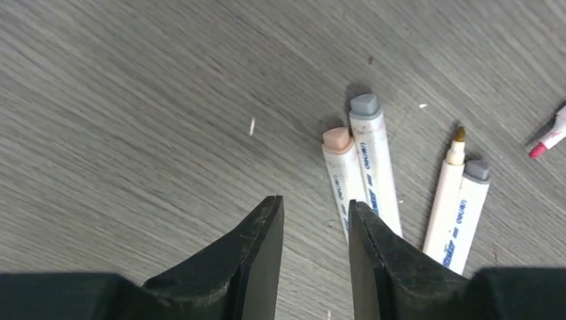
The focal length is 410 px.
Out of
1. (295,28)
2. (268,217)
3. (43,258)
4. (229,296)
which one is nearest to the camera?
(229,296)

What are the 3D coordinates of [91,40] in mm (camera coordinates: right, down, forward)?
(-65, -41, 145)

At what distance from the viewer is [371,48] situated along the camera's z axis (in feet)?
0.496

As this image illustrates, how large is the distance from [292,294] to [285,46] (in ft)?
0.389

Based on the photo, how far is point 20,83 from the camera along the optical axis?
0.491 ft

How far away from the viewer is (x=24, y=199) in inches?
6.64

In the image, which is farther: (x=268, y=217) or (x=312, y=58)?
(x=312, y=58)

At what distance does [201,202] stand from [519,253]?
0.529ft

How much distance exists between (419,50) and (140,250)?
0.144 metres

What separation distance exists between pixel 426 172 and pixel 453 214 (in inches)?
0.90

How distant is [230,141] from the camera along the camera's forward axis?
6.44 inches

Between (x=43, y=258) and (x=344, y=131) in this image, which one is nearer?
(x=344, y=131)

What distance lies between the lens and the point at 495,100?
0.163 metres

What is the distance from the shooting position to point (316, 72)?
0.154 metres

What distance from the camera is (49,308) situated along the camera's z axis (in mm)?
34

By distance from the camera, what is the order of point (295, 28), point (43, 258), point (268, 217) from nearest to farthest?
point (268, 217), point (295, 28), point (43, 258)

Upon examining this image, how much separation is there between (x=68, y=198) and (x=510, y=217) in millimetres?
198

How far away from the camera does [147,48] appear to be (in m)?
0.147

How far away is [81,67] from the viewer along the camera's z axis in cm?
14.8

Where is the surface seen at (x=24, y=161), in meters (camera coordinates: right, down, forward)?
(-0.097, 0.001, 0.162)

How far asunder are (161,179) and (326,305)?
10.3 cm

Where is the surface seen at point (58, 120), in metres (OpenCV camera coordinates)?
(-0.082, -0.015, 0.156)

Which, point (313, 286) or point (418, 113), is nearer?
point (418, 113)
